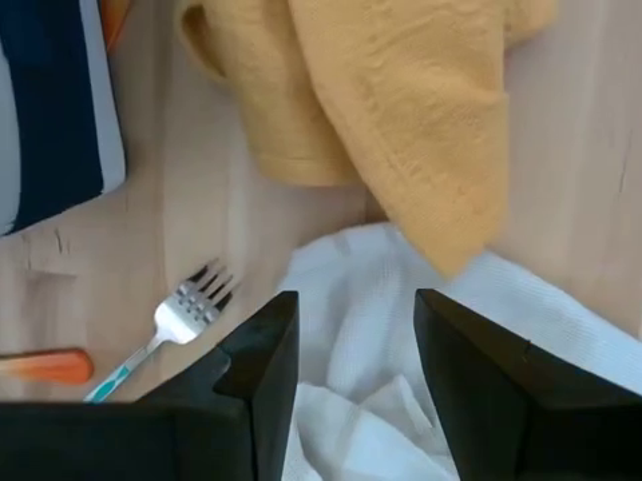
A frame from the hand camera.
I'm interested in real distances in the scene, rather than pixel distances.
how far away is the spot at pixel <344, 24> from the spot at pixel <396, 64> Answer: 2.4 centimetres
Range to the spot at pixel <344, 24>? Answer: 15.5 centimetres
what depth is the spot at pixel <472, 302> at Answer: 22.9 centimetres
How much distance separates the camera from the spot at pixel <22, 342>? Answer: 28.8 centimetres
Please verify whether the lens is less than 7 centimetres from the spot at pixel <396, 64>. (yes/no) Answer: No
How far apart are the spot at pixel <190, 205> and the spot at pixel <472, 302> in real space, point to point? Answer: 16.8 centimetres
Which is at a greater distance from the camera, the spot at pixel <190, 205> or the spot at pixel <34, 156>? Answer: The spot at pixel <190, 205>
